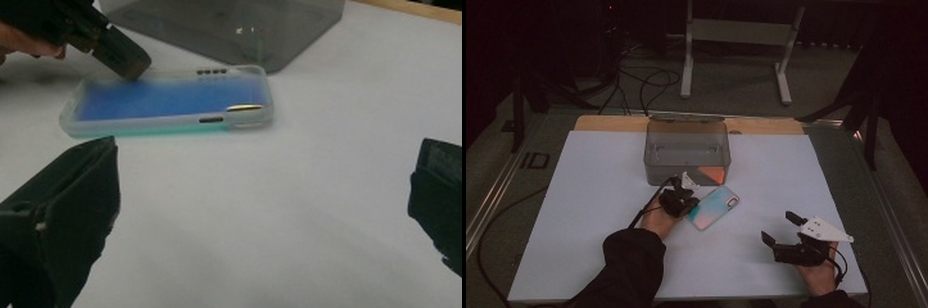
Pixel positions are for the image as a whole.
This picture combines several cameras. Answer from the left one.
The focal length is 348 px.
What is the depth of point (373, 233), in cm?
17.9
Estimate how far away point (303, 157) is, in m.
0.221
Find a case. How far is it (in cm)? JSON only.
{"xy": [166, 102], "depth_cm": 26.4}
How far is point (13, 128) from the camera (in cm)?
24.8
